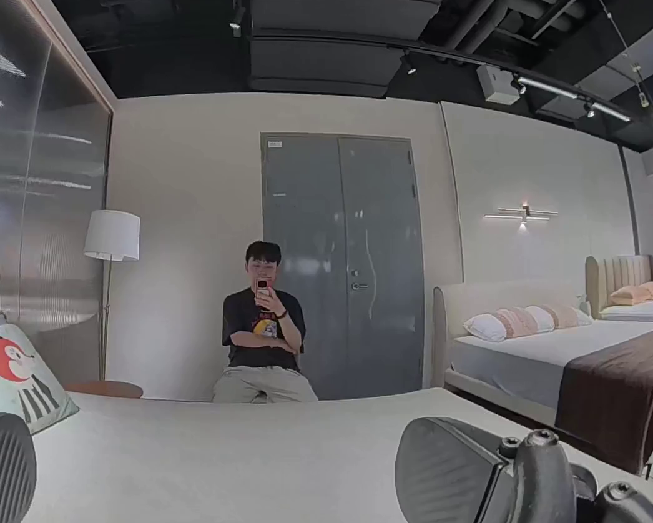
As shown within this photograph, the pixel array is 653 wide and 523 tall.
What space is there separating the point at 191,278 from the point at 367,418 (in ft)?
6.70

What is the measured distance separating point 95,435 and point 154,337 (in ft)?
6.38

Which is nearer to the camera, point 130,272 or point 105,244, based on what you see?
point 105,244

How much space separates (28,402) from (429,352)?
3104mm

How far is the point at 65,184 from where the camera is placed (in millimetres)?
1860

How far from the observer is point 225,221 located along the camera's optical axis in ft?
9.31

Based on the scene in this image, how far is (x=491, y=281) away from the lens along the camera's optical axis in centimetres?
339.1

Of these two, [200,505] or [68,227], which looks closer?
[200,505]

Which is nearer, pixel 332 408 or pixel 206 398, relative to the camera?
pixel 332 408

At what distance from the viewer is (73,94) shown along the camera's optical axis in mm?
1886

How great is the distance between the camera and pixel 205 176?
2.83 m

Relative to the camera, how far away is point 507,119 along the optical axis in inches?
144.62

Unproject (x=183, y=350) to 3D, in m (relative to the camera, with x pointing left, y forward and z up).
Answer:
(1.123, 2.645, -0.733)

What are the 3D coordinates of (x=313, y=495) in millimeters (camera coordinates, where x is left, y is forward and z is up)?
(-4, 655, -491)

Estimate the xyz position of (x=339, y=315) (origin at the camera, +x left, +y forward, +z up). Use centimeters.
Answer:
(-12.3, 302.6, -45.2)

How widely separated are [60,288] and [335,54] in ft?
8.92

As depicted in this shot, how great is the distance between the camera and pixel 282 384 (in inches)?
61.04

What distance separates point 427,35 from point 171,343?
405.7 cm

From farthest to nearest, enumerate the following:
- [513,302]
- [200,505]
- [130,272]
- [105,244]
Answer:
[513,302] > [130,272] > [105,244] > [200,505]

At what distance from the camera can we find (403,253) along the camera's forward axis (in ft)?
10.53

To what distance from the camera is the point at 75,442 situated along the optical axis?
71.2cm

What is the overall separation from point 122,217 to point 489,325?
2.85 m

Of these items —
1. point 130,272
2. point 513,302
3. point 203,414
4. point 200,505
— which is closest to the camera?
point 200,505
